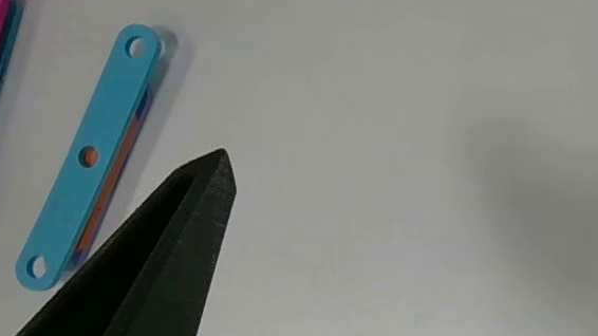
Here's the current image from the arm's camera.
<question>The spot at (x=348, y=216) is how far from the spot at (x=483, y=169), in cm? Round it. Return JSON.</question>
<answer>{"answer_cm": 6}</answer>
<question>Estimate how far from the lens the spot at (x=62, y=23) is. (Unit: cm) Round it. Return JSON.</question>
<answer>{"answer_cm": 34}</answer>
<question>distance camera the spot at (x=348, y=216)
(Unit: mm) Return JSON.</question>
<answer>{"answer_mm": 276}</answer>
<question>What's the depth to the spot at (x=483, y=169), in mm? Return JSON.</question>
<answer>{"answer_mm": 258}</answer>
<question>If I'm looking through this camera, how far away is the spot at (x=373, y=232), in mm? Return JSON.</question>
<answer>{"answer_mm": 271}</answer>
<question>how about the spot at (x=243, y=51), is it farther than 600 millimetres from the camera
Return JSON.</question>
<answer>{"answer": false}</answer>
